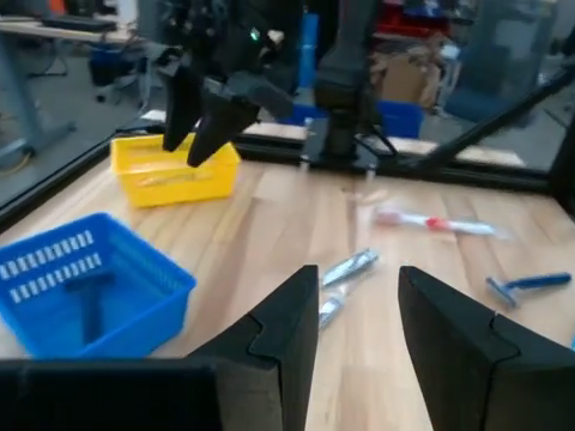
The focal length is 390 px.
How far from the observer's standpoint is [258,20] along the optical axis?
355mm

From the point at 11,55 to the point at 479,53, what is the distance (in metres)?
2.92

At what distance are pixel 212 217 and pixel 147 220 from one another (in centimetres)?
7.7

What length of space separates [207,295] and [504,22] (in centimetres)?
295.9

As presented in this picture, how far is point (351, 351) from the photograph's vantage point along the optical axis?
33.4 cm

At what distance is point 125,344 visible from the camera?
0.958ft

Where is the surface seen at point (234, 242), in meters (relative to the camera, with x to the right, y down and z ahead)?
(-0.061, 0.032, 0.463)

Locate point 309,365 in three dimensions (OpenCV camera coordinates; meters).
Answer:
(0.005, 0.035, 0.090)

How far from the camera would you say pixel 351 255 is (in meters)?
0.44

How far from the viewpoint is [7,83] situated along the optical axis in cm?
244.4

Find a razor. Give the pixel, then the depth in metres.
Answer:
[89,304], 0.364 metres

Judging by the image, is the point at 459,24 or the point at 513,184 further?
the point at 459,24

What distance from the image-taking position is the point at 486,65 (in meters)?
2.54

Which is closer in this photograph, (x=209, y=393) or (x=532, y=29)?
(x=209, y=393)

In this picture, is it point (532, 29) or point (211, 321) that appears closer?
point (211, 321)

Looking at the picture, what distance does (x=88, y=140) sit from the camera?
279.9cm

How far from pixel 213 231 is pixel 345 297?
0.18 meters

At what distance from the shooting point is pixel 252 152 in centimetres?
65.2
